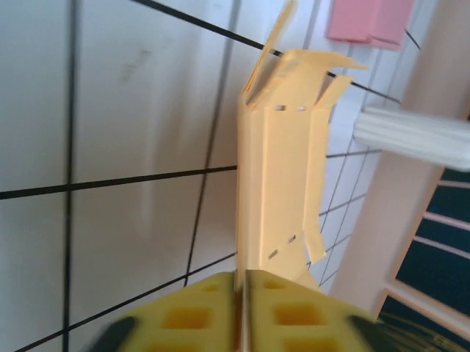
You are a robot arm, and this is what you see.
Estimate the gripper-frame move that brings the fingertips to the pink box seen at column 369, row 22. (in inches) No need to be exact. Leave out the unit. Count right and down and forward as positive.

[+5, -3, +9]

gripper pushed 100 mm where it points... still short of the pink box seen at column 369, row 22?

Yes.

